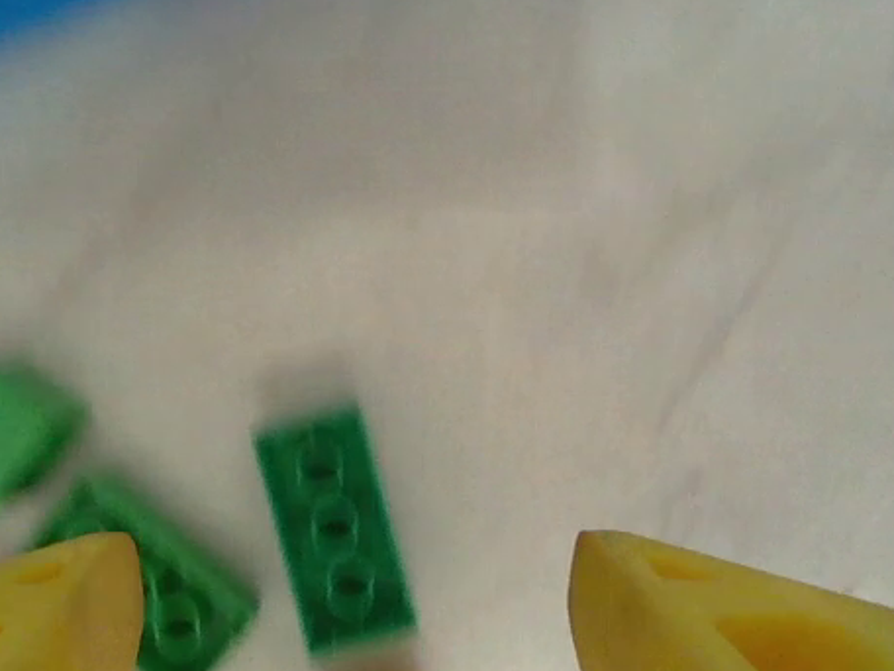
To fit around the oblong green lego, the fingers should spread 0.03 meters.
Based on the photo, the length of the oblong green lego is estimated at 0.06 meters.
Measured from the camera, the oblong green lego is 0.21 meters away.
